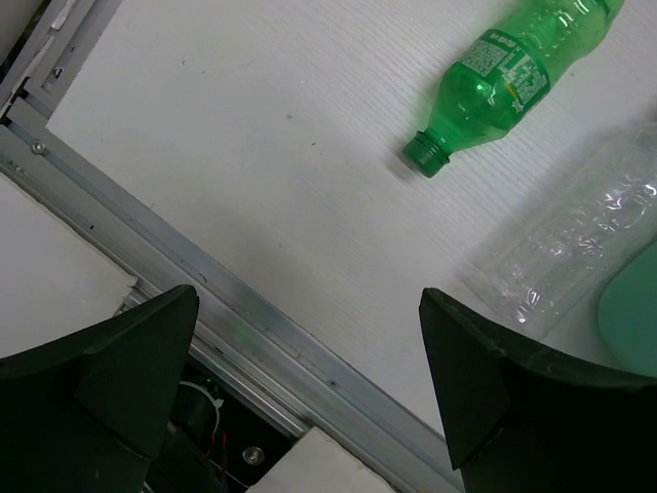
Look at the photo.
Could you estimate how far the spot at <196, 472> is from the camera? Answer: roughly 26.3cm
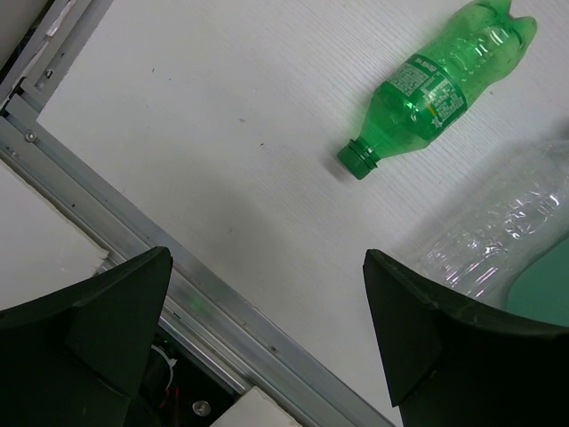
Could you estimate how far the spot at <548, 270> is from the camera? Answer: roughly 29.3cm
